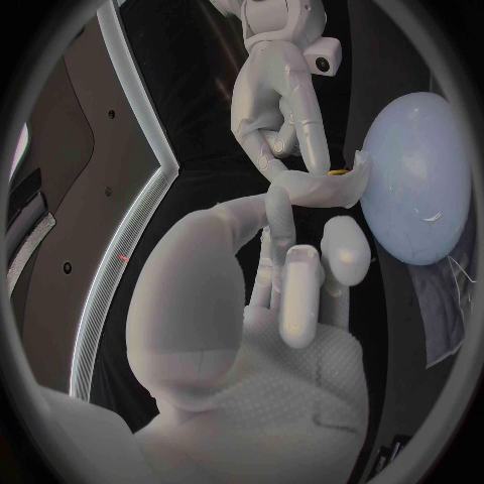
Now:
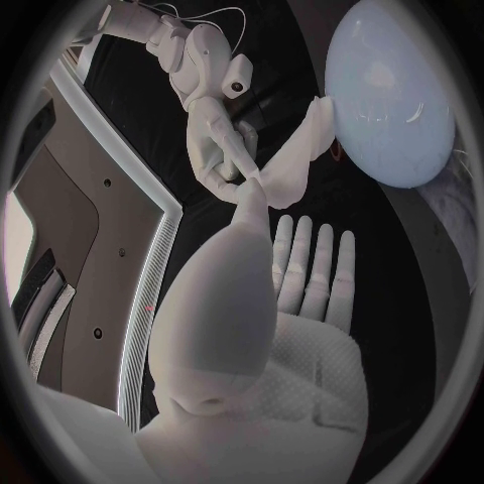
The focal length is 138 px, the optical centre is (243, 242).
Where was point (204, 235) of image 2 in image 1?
[194, 205]
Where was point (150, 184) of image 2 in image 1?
[154, 132]
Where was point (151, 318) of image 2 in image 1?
[123, 268]
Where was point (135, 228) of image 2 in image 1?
[128, 171]
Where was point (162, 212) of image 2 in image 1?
[158, 165]
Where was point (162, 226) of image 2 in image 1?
[155, 179]
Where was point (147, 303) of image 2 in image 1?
[122, 252]
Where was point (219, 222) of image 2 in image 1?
[213, 198]
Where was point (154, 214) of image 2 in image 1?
[150, 164]
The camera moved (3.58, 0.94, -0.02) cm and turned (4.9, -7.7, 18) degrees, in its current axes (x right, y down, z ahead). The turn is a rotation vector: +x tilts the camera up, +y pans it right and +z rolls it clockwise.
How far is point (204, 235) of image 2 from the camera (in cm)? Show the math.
Match in image 1: (194, 205)
Lens distortion: too large to triangulate
Depth by eye: about 108.6 cm
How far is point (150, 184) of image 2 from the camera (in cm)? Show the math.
Match in image 1: (154, 132)
Lens distortion: too large to triangulate
Depth by eye: about 125.4 cm
